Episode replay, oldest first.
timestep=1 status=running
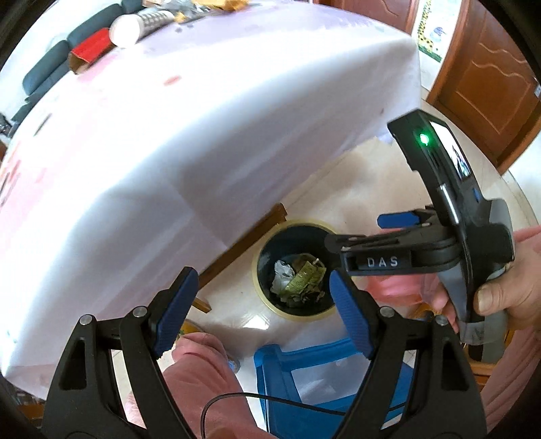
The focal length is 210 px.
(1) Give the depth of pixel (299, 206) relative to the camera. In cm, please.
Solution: The distance between the camera and pixel (299, 206) comes out to 84.5 cm.
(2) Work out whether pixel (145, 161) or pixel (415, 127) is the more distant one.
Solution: For pixel (145, 161) versus pixel (415, 127), the deeper object is pixel (415, 127).
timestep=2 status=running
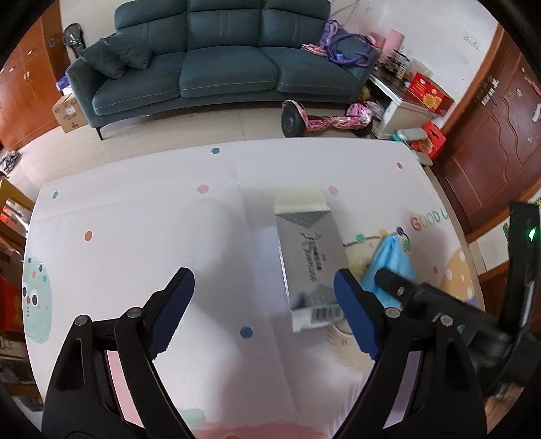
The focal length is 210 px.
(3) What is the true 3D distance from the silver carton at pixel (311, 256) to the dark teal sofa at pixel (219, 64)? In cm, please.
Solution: A string stretched from the silver carton at pixel (311, 256) to the dark teal sofa at pixel (219, 64) would measure 125.6 cm.
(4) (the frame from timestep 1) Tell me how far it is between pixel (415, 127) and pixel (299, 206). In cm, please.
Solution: Pixel (415, 127) and pixel (299, 206) sit about 74.1 cm from each other.
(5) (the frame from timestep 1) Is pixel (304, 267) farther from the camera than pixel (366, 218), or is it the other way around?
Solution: Between pixel (304, 267) and pixel (366, 218), the object deeper in the scene is pixel (366, 218).
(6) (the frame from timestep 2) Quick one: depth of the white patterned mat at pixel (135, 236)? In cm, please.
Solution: The estimated depth of the white patterned mat at pixel (135, 236) from the camera is 17.6 cm.
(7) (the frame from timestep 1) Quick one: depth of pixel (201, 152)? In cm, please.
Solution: The distance between the lens and pixel (201, 152) is 9.2 cm.
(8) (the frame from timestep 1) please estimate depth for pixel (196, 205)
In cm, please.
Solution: Looking through the camera, pixel (196, 205) is about 11.3 cm away.
